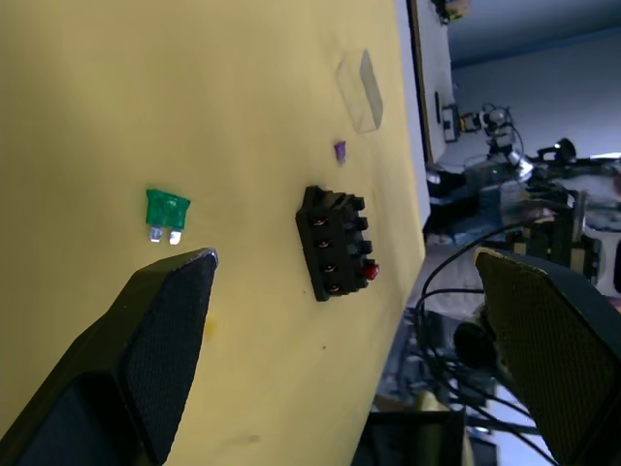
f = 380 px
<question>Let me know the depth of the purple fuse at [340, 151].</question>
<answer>Roughly 31.1 centimetres from the viewpoint.</answer>
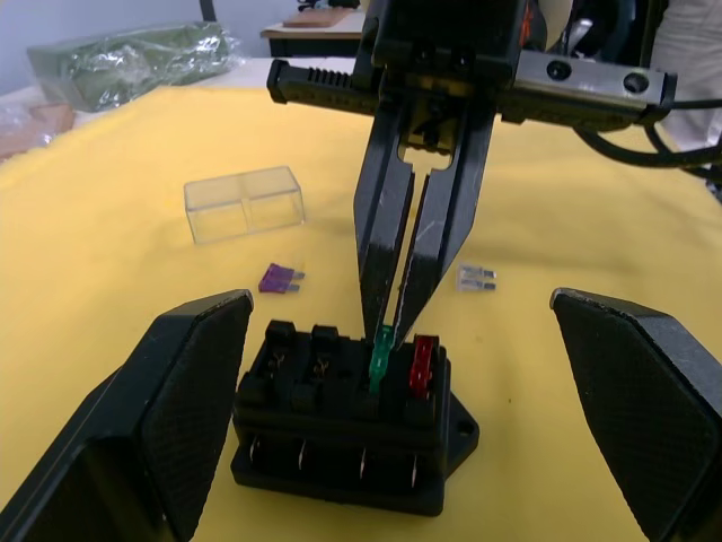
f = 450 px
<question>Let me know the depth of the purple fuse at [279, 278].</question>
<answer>Roughly 21.8 centimetres from the viewpoint.</answer>
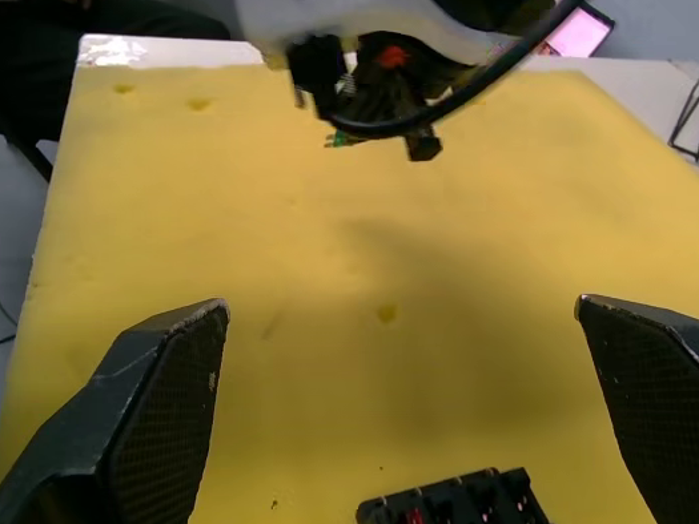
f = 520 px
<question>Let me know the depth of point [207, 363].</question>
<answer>Roughly 9.1 centimetres from the viewpoint.</answer>
